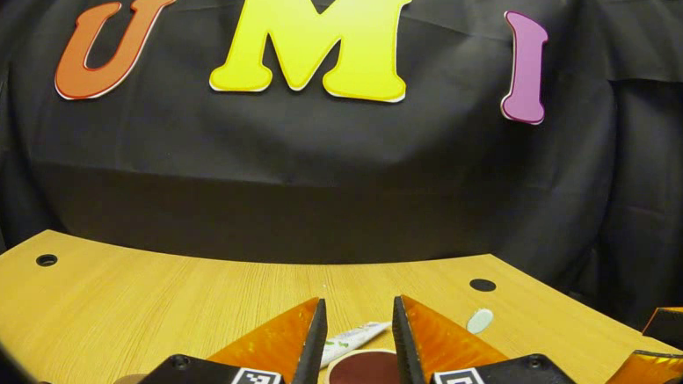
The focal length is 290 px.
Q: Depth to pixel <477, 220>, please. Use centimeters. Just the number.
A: 54.1
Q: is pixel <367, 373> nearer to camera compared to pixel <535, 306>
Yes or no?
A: Yes.
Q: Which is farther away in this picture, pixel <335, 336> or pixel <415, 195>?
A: pixel <415, 195>
